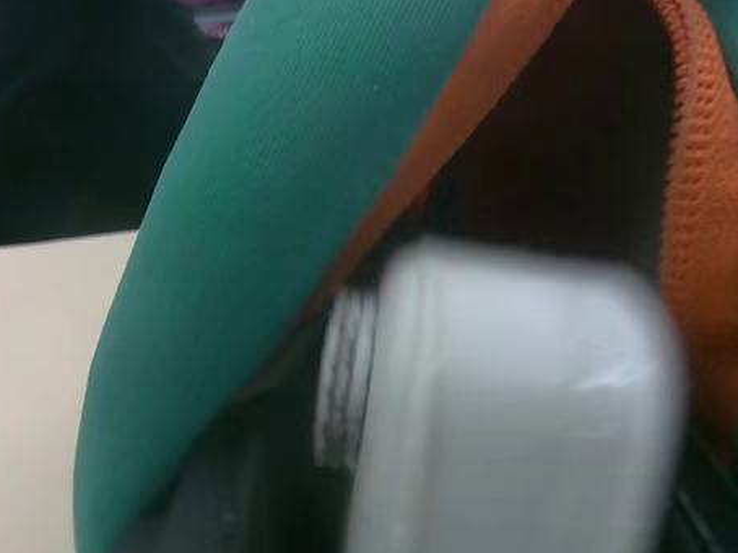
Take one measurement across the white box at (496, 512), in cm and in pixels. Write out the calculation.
Physical span ≈ 2.9 cm
Endpoints: (353, 492), (657, 536)
Span in pixels = sqrt((657 - 353)^2 + (536 - 492)^2) = 307 px
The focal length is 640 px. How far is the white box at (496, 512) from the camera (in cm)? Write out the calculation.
Distance from the camera = focal length * physical span / span in pixels = 640 * 2.9 / 307 = 6.0 cm
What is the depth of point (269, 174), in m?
0.065
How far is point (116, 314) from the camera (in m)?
0.071
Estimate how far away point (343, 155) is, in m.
0.064
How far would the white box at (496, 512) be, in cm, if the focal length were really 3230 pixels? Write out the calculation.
Distance from the camera = focal length * physical span / span in pixels = 3230 * 2.9 / 307 = 30.5 cm
